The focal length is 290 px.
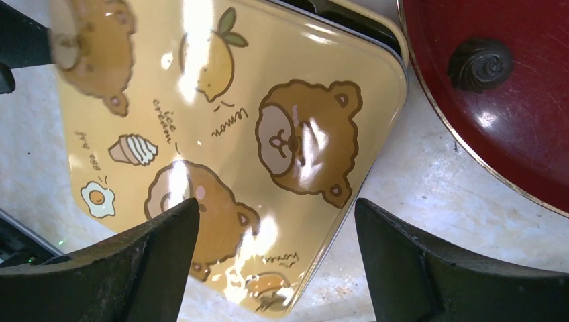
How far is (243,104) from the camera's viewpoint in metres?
0.137

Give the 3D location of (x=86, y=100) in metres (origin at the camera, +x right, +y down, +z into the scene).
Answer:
(-0.116, -0.036, 0.167)

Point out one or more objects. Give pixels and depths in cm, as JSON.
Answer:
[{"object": "plate", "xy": [510, 154], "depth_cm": 16.7}]

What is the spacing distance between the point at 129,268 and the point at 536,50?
0.206m

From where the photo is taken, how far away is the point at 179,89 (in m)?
0.144

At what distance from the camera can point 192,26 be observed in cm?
12.8

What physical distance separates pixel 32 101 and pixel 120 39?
236 mm

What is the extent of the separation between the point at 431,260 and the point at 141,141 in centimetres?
15.7

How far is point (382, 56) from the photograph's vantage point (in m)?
0.112

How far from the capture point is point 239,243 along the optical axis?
17.2 centimetres

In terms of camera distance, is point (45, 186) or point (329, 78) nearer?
point (329, 78)

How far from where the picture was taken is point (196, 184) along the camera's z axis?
0.547ft

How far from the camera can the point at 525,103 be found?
0.519 ft

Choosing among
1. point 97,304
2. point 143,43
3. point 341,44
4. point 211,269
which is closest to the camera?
point 97,304

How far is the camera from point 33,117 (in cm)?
30.4

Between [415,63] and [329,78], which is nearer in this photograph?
[329,78]

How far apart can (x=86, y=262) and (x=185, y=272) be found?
0.200 feet

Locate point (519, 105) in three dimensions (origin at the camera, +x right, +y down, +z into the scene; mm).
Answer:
(130, -32, 159)
